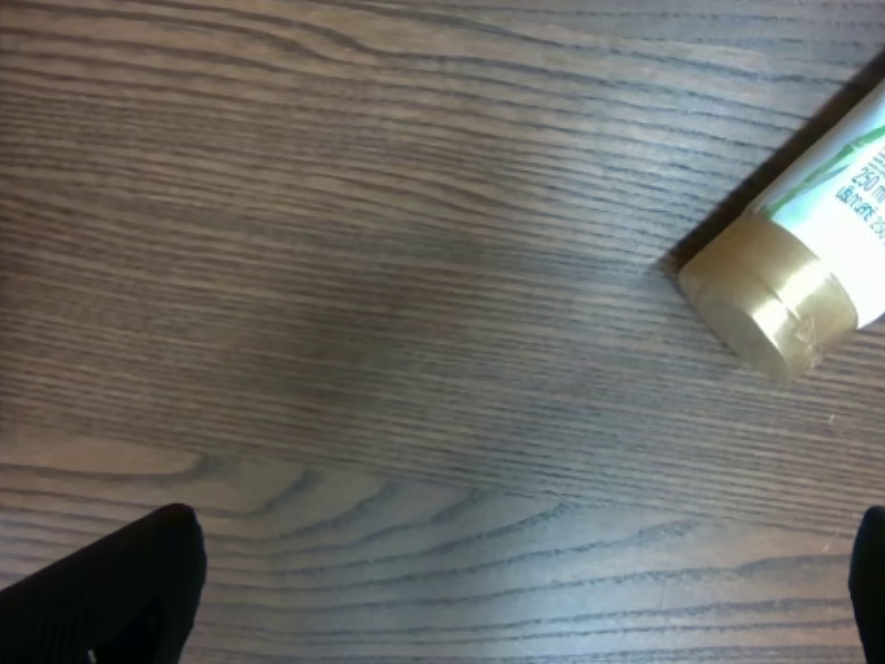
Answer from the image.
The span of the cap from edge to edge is 4 cm.
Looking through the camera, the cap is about 17 cm away.
